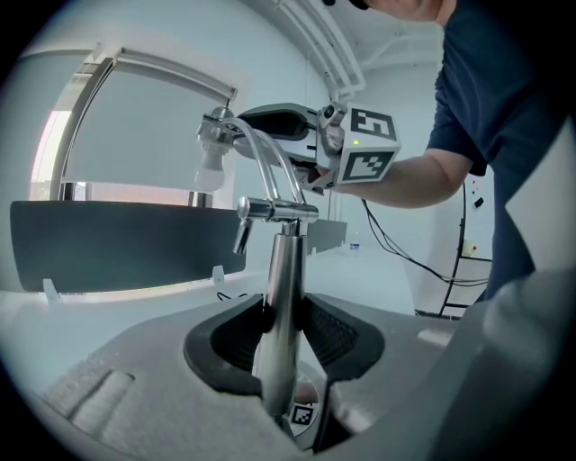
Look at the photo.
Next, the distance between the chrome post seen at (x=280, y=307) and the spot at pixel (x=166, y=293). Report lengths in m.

about 0.427 m

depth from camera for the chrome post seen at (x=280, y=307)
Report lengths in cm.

about 9.6 cm

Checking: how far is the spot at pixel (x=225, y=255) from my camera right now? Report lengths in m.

about 0.449 m

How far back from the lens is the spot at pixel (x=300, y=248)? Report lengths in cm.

about 9.9 cm

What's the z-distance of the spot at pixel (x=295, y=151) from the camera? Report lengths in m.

about 0.157 m

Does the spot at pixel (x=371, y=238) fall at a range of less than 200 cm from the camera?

yes

